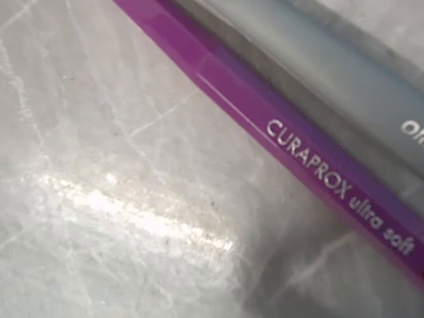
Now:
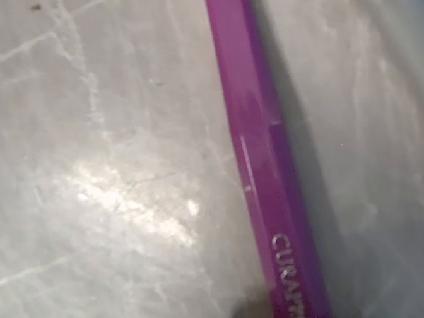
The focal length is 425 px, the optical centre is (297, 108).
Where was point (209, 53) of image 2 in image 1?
[107, 48]
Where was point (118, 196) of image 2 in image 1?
[52, 177]
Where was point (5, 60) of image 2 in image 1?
out of view
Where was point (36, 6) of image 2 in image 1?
out of view
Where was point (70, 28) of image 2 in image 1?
out of view
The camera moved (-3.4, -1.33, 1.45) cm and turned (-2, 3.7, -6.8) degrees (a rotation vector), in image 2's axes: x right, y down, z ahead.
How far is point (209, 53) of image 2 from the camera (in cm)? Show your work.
Same point in image 1: (107, 48)
Lens distortion: small
With the camera's turn undone = (107, 48) rotated by (2, -3.7, 6.8) degrees = (81, 6)
Disparity in x = 81 − 209 = -128 px
Pixels from centre = 81 − 297 = -216 px
Depth = (focal length × move right − pixels from centre × move ahead) ÷ disparity = (425 × (-3.4) − (-216) × 1.45) ÷ (-128) = (-1445 − (-313.2)) ÷ (-128) = -1131.8 ÷ (-128) = 8.8 cm
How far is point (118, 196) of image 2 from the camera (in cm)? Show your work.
Same point in image 1: (52, 177)
Lens distortion: small, but non-square pixels can throw off triangulation
Estimated depth ≈ 9.4 cm
